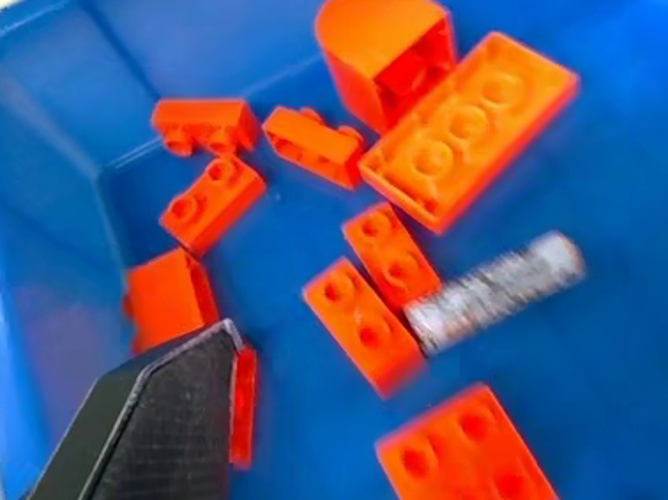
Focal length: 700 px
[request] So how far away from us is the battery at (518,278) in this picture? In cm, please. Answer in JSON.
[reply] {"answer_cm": 18}
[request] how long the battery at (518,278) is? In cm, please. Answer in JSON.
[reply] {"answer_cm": 5}
